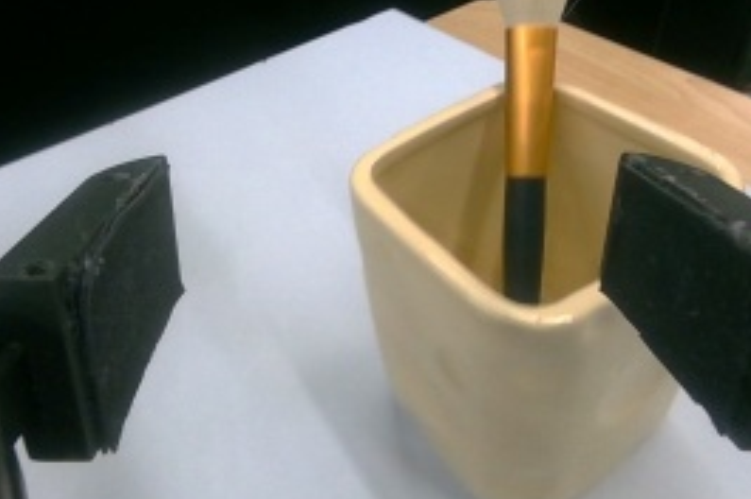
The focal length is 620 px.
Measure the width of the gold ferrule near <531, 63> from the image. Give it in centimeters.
About 1.4 centimeters, judging by the image.

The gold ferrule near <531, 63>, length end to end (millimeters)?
That's around 46 millimeters.

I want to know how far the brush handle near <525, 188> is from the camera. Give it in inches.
About 7.6 inches.

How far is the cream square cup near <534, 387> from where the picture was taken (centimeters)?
About 14.7 centimeters from the camera.

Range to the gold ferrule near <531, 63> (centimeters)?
Around 19.1 centimeters.

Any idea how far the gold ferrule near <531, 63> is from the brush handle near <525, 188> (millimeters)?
It comes to 39 millimeters.

